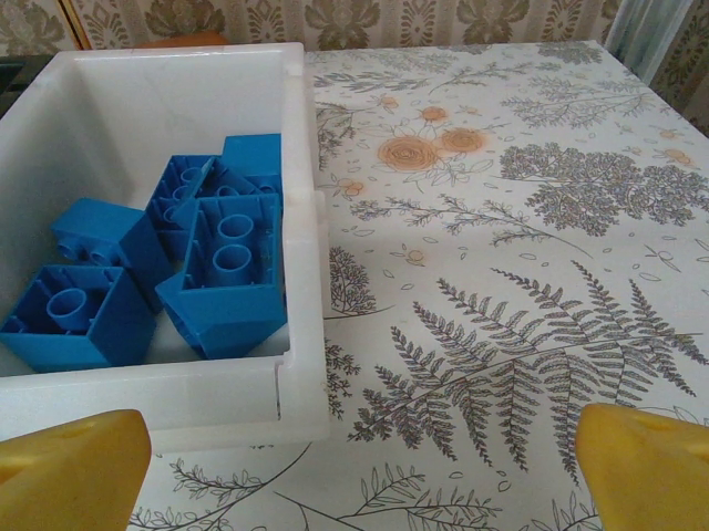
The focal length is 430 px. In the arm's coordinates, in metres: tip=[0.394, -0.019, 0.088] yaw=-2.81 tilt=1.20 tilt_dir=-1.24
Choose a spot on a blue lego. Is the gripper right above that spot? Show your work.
Blue lego: pixel (80, 318)
Spot straight below the gripper: (364, 518)
Offset right in the image: about -0.099 m
Offset up in the image: about 0.054 m
Image right, in the arm's axes = (cos(yaw), sin(yaw)) = (cos(-2.81), sin(-2.81)) = (-0.946, -0.326)
Image up, in the arm's axes = (-sin(yaw), cos(yaw)) = (0.326, -0.946)
Move = offset right * image right + offset up * image up = -0.099 * (-0.946, -0.326) + 0.054 * (0.326, -0.946) = (0.111, -0.019) m
Goal = tip + move = (0.394, -0.019) + (0.111, -0.019) = (0.505, -0.038) m
Distance to move = sqrt(0.111^2 + (-0.019)^2) = 0.113 m
Lined up (within 0.02 m)? 0.113 >= 0.02, so no
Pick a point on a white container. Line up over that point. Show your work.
White container: pixel (94, 129)
Spot straight below the gripper: (364, 518)
Offset right in the image: about -0.132 m
Offset up in the image: about 0.163 m
Image right, in the arm's axes = (cos(yaw), sin(yaw)) = (cos(-2.81), sin(-2.81)) = (-0.946, -0.326)
Image up, in the arm's axes = (-sin(yaw), cos(yaw)) = (0.326, -0.946)
Move = offset right * image right + offset up * image up = -0.132 * (-0.946, -0.326) + 0.163 * (0.326, -0.946) = (0.178, -0.111) m
Goal = tip + move = (0.394, -0.019) + (0.178, -0.111) = (0.572, -0.130) m
Distance to move = sqrt(0.178^2 + (-0.111)^2) = 0.210 m
Lined up before moving (within 0.02 m)? 0.210 >= 0.02, so no
